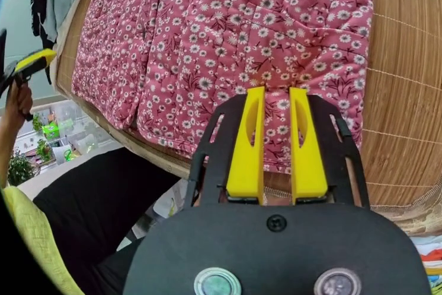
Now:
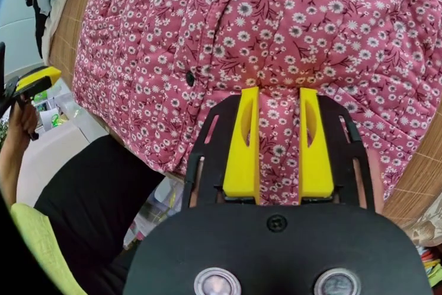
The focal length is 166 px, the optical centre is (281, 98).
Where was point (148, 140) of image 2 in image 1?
[116, 102]
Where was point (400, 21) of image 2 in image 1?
out of view
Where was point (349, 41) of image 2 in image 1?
out of view
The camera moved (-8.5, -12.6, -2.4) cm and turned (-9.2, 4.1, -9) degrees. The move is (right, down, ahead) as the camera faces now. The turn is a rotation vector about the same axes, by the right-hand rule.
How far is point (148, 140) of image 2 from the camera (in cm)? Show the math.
In image 1: (116, 102)
Lens distortion: too large to triangulate
Depth ~ 18.8 cm
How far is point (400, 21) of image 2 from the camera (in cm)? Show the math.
In image 1: out of view, so can't triangulate
Depth ~ 14.3 cm
